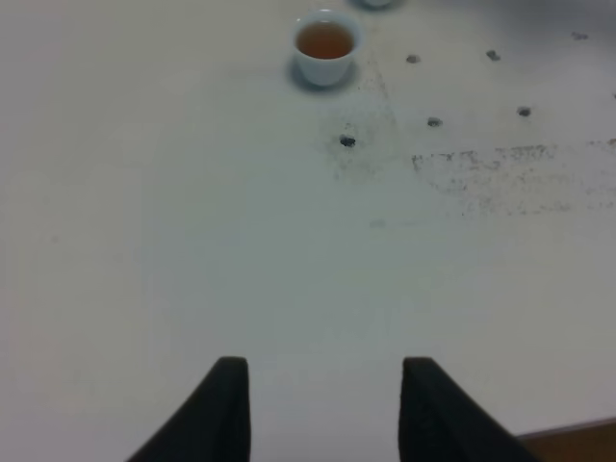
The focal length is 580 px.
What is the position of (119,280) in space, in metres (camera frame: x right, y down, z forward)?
(-0.118, 0.028, 0.357)

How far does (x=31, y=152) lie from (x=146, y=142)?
0.08 meters

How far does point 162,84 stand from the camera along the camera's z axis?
1.482 ft

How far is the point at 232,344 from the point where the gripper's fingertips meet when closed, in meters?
0.22

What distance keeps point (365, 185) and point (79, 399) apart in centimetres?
21.8

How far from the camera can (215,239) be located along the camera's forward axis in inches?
14.72

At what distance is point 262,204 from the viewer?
389 mm

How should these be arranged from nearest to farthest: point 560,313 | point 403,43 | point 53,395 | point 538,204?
point 53,395, point 560,313, point 538,204, point 403,43

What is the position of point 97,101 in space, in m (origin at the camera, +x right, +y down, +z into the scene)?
(-0.162, -0.100, 0.441)

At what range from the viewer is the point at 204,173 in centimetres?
40.4

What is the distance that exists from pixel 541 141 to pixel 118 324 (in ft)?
1.02

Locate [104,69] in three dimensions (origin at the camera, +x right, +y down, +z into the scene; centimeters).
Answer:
(-16.3, -12.9, 46.0)

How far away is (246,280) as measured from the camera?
0.36 m

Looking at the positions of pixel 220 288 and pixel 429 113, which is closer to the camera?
pixel 220 288

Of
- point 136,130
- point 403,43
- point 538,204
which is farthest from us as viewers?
point 403,43

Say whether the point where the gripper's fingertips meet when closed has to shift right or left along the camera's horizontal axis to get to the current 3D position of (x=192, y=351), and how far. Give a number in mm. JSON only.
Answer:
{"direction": "left", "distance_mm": 72}

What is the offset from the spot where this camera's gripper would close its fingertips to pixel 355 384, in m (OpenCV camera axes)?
(0.020, 0.052, 0.198)

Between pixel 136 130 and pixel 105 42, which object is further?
pixel 105 42

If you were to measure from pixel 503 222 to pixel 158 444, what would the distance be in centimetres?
33.1

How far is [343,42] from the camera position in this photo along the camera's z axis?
1.436 ft

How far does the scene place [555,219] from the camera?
0.38 metres

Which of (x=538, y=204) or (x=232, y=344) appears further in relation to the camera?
(x=538, y=204)

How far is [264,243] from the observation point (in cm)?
37.2

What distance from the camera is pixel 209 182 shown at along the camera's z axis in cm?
39.9

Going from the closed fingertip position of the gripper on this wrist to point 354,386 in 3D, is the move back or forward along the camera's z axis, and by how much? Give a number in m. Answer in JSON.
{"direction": "forward", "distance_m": 0.198}

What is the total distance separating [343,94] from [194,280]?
7.34 inches

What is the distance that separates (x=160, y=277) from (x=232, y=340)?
6.3cm
